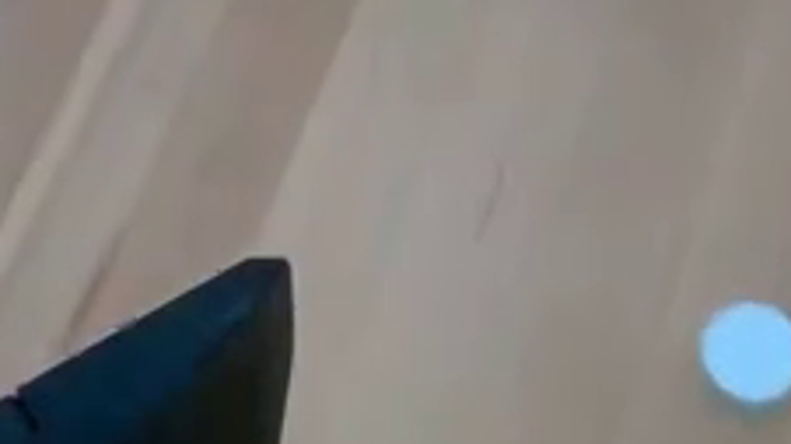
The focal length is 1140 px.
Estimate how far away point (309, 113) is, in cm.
41.1
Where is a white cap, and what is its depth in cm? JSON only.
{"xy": [757, 351], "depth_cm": 30.5}
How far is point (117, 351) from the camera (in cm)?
8.4
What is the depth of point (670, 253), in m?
0.377
